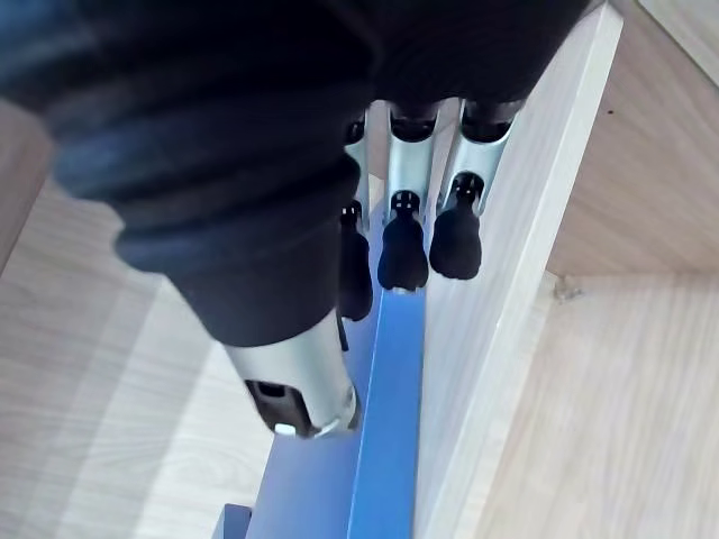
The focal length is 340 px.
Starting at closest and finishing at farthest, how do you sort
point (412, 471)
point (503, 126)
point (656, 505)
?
point (503, 126), point (412, 471), point (656, 505)

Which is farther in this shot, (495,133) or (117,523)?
(117,523)

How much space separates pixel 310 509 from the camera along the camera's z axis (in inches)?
7.56

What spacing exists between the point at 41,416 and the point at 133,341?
123 mm

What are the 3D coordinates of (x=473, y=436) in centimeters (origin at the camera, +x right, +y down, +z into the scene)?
(6.2, 7.8, 17.0)

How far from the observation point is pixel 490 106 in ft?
0.33

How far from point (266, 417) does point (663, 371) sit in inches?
21.27

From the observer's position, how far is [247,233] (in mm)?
54

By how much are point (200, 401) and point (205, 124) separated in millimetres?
465

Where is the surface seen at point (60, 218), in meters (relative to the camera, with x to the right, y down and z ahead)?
(-0.328, -0.071, 0.381)

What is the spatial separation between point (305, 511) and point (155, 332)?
0.31 metres

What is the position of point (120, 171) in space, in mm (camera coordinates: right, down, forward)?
(-32, -16, 48)

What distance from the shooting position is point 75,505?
0.39 meters

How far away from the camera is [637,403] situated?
0.43 m

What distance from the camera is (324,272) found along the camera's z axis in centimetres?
6.9

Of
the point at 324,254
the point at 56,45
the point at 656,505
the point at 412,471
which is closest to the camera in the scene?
the point at 56,45

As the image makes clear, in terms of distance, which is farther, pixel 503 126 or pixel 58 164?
pixel 503 126

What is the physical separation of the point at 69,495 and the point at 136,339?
0.19 meters

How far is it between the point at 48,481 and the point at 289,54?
1.775 ft

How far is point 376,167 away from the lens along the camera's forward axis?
44.5cm

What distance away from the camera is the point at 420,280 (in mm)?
135

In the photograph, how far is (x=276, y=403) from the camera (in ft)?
0.27

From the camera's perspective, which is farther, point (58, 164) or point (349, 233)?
point (349, 233)
